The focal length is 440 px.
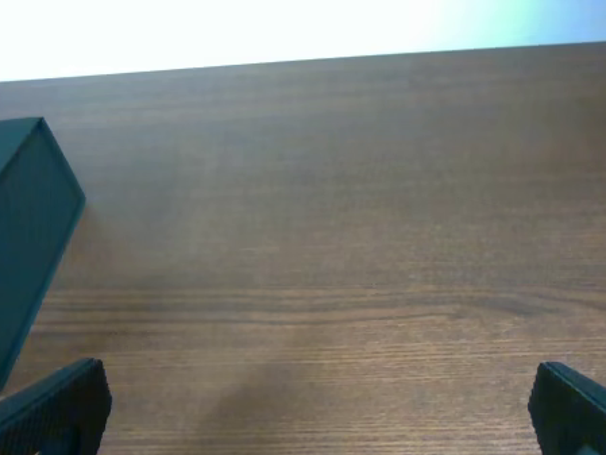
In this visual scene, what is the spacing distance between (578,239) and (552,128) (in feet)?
0.516

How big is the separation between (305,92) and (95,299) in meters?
0.329

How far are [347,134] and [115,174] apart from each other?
22.8cm

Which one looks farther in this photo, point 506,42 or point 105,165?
point 506,42

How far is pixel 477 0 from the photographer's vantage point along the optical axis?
0.534 metres

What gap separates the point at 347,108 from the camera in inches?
18.78

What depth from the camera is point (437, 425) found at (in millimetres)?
225

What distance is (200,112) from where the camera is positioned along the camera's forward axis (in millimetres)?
499

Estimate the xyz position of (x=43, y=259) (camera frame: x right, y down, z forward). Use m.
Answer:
(-0.186, 0.023, 0.320)

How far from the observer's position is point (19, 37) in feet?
1.884

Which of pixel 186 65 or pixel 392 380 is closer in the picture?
pixel 392 380

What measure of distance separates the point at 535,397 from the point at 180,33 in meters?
0.594

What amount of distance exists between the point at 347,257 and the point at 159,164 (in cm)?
21.9

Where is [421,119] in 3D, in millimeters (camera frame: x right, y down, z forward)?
(123, -112, 448)

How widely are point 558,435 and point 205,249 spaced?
282mm

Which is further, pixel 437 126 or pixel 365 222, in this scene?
pixel 437 126

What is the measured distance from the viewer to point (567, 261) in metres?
0.296

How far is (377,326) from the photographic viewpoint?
0.272 metres

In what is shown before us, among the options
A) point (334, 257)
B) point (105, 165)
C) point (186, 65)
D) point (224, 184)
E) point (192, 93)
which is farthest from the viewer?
point (186, 65)

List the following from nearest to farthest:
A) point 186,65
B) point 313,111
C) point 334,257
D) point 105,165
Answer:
point 334,257, point 105,165, point 313,111, point 186,65

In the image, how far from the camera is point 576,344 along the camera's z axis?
0.819 feet

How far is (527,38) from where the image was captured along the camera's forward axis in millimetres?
563

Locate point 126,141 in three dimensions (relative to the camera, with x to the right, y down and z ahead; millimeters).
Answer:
(-186, -91, 465)
